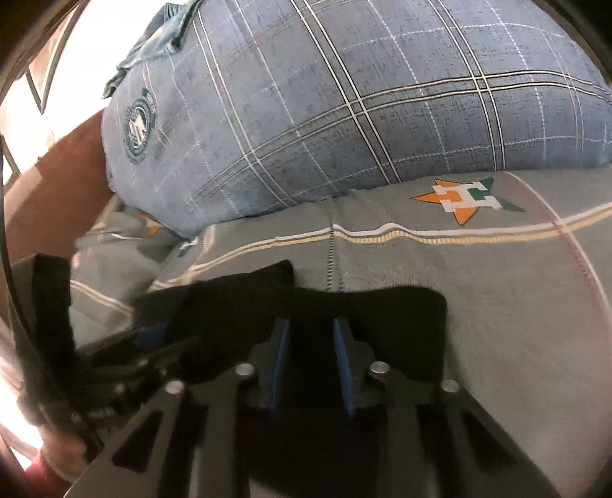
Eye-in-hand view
Could you estimate how far pixel (226, 258) is from the camera in cm?
=> about 29.8 centimetres
Could you estimate how far pixel (316, 207) is from the camera in cm?
=> about 28.9 centimetres
I want to know how far pixel (480, 153) is from the camera. Use cm.
=> about 20.9 centimetres
Work out whether pixel (235, 102) or pixel (218, 249) is the more distant one.
=> pixel (218, 249)
Is pixel (335, 273) less than 30 centimetres away from where the picture was taken? Answer yes or no.
=> yes
I want to know how far pixel (214, 89) is from the camera. Use cm.
=> about 25.4 centimetres
Roughly how far is pixel (316, 207) from pixel (480, 153) in the actual scene in cm?
=> about 22.5 centimetres
